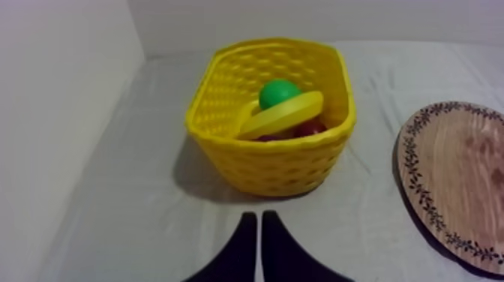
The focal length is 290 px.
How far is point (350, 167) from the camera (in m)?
0.36
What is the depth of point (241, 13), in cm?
59.6
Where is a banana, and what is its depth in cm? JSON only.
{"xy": [288, 115], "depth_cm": 36.2}
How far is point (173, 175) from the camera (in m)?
0.39
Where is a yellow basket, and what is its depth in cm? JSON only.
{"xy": [277, 162], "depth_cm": 27.7}
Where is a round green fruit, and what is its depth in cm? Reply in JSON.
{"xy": [280, 94], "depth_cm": 40.3}
